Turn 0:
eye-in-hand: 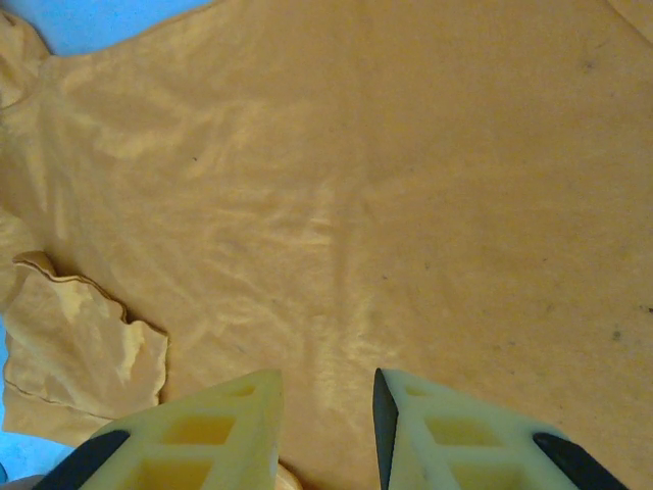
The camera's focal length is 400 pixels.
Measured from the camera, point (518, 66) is fifteen centimetres away.
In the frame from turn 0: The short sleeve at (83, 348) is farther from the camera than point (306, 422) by ten centimetres.
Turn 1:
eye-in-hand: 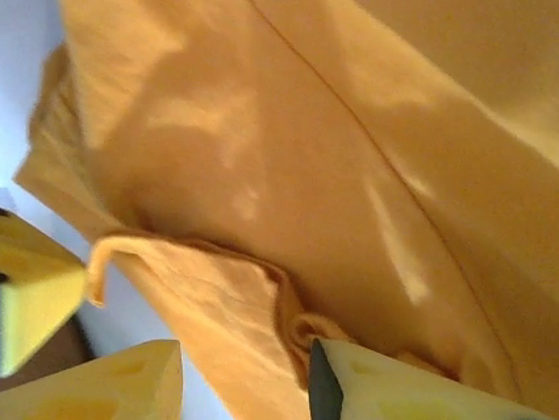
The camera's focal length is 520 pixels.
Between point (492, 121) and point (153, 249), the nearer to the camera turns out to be point (492, 121).
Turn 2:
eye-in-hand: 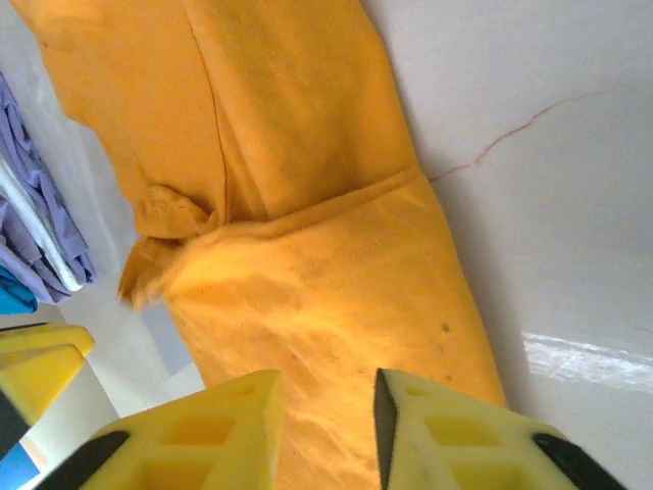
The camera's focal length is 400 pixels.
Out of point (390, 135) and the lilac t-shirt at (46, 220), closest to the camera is point (390, 135).
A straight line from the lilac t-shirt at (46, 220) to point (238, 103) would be thirty-three centimetres long.
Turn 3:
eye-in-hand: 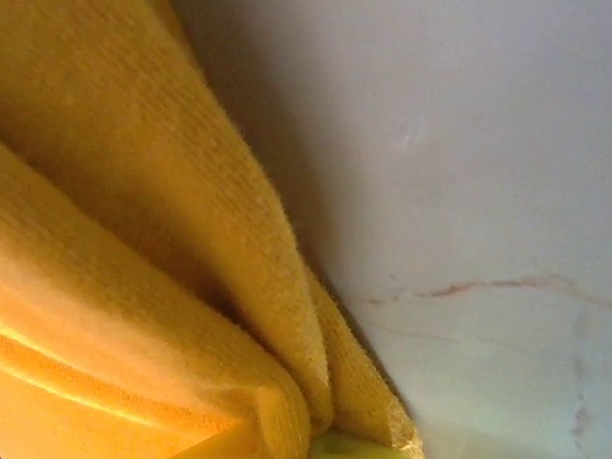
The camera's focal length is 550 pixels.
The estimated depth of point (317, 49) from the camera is five centimetres.
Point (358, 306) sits seven centimetres from the camera.
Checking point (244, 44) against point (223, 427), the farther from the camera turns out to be point (223, 427).
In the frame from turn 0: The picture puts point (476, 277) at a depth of eighteen centimetres.
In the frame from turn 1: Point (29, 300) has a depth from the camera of fifteen centimetres.
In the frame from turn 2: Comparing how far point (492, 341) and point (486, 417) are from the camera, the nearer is point (486, 417).
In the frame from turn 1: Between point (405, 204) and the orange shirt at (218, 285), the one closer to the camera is point (405, 204).
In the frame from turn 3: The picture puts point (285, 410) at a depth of seven centimetres.
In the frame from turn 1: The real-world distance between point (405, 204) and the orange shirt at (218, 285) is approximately six centimetres.
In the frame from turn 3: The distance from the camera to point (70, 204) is six centimetres.
